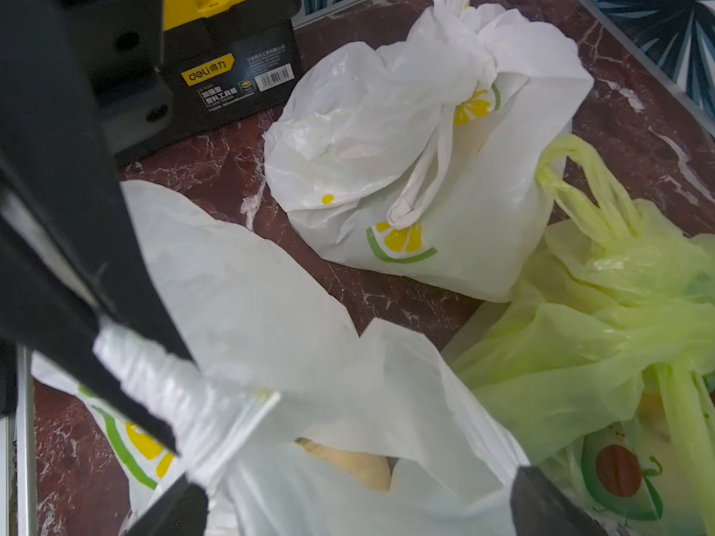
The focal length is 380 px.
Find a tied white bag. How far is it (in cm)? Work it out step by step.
Pixel: (410, 134)
Edge pixels: (345, 45), (543, 230)
Apparent size = sqrt((543 - 345)^2 + (230 - 45)^2) = 271 px
True size: about 22.0 cm
Depth = focal length * true size / apparent size = 380 * 22.0 / 271 = 30.8 cm
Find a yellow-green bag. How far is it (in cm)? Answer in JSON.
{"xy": [694, 383], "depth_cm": 19.3}
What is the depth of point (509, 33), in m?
0.28
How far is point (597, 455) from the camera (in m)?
0.24
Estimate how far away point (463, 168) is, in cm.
30.1
